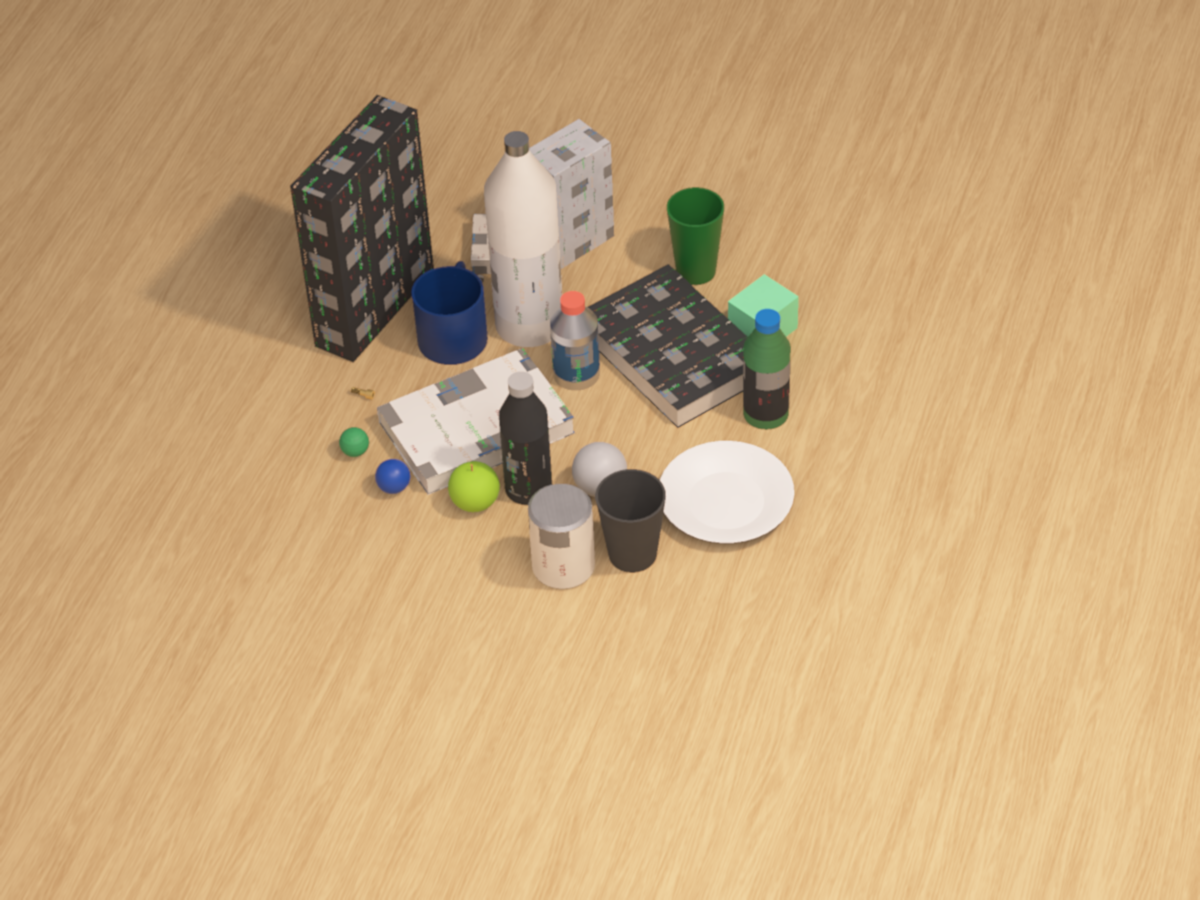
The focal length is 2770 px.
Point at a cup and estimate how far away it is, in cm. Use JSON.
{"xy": [695, 232], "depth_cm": 349.9}
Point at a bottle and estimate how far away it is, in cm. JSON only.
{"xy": [766, 373], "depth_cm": 333.4}
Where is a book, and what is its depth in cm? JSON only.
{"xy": [463, 419], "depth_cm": 339.7}
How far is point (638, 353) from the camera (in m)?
3.457
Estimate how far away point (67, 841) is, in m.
3.030
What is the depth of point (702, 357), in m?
3.449
